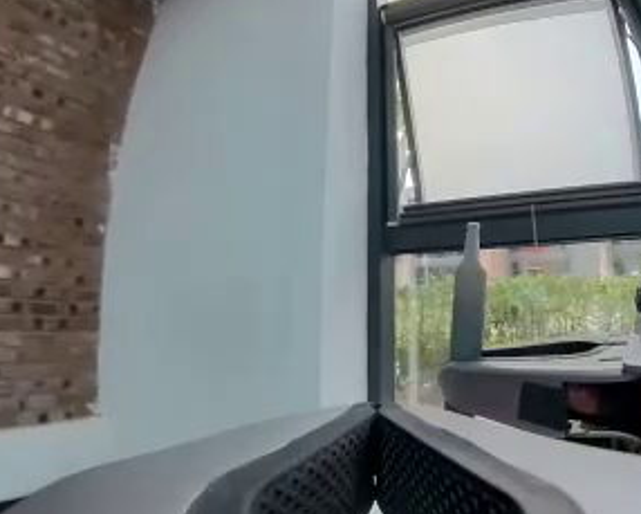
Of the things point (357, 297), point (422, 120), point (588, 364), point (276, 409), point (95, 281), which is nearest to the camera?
point (588, 364)

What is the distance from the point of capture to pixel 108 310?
4.384 feet

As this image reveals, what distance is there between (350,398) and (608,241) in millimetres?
802

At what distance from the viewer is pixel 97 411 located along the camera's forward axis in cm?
131.7

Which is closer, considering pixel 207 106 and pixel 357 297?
pixel 357 297

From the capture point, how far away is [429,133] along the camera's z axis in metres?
1.063

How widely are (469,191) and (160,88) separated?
1357mm

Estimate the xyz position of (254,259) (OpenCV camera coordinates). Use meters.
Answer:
(-0.176, 0.007, 0.898)

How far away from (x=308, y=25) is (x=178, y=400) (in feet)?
4.068

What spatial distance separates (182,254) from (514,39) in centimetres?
134.4

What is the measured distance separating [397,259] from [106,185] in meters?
1.323

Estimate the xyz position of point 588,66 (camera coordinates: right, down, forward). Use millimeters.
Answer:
(836, -607, 771)

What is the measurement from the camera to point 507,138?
916 millimetres

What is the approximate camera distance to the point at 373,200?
39.81 inches

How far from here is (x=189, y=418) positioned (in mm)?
992

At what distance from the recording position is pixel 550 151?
33.02 inches

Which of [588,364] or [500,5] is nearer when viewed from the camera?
[588,364]

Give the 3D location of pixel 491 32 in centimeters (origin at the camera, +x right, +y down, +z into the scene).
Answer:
(59.3, -80.5, 95.7)

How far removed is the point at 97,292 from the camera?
4.524ft

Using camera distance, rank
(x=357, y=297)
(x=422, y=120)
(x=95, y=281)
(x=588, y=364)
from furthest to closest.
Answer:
(x=95, y=281) → (x=422, y=120) → (x=357, y=297) → (x=588, y=364)

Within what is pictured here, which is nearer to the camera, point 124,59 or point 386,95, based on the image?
point 386,95

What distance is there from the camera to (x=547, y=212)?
29.53 inches

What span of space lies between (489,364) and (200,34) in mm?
1595
